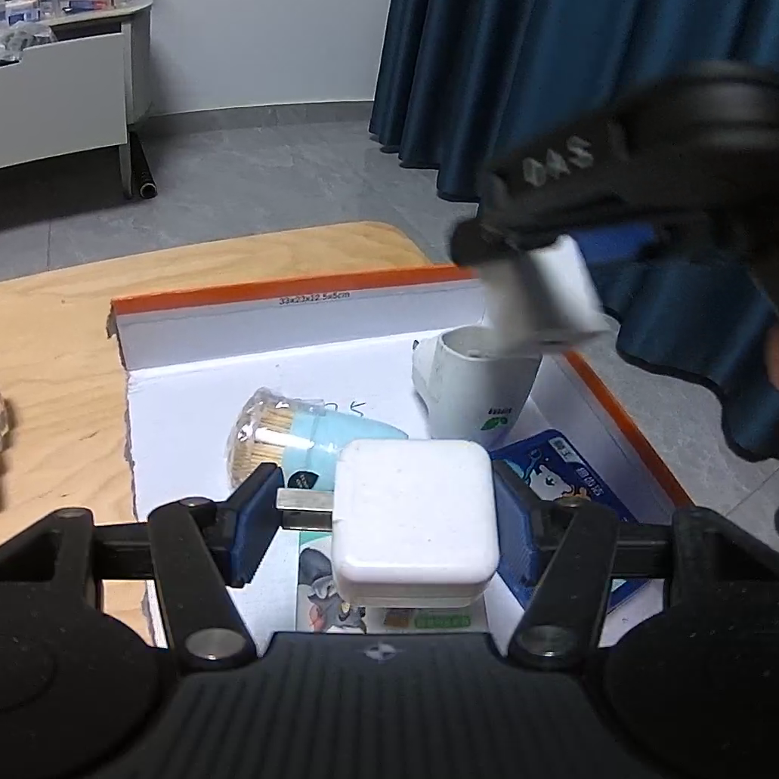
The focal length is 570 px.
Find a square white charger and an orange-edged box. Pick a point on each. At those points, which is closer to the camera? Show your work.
Square white charger: pixel (414, 523), depth ≈ 12.8 cm
Orange-edged box: pixel (267, 326), depth ≈ 30.4 cm
Depths: 12.8 < 30.4
Closer: square white charger
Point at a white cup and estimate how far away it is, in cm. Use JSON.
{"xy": [474, 387], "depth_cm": 24.9}
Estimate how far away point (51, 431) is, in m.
0.256
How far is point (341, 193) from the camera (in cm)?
131.4
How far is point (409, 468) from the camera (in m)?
0.139
